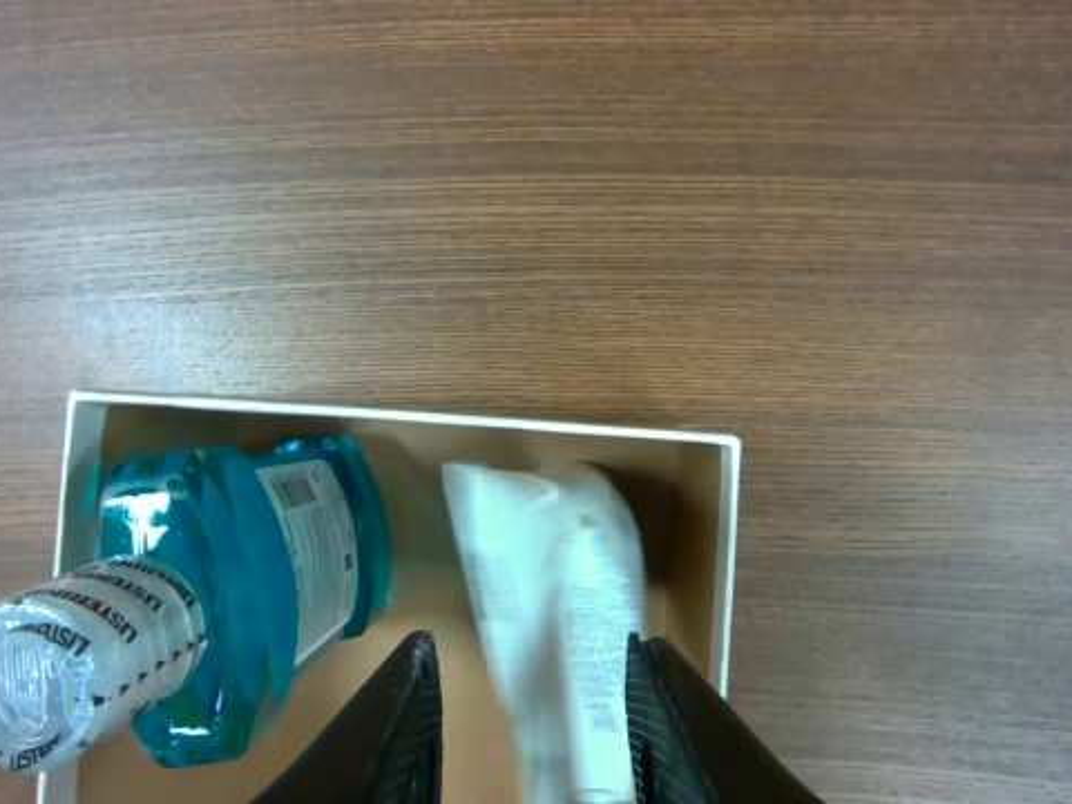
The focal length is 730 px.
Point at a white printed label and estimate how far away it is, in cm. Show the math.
Pixel: (302, 487)
Endpoints: (297, 462), (334, 635)
Size in pixels = √((334 - 297)² + (635 - 462)²) = 177 px
Real size ≈ 5.4 cm
Distance from the camera = focal length × real size / size in pixels = 730 × 5.4 / 177 = 22.3 cm
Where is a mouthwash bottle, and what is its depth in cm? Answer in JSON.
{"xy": [164, 639], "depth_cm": 14.1}
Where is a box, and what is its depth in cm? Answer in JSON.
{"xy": [671, 467], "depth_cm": 28.9}
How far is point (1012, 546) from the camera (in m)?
0.289
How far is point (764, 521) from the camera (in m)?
0.293
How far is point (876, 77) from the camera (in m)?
0.294
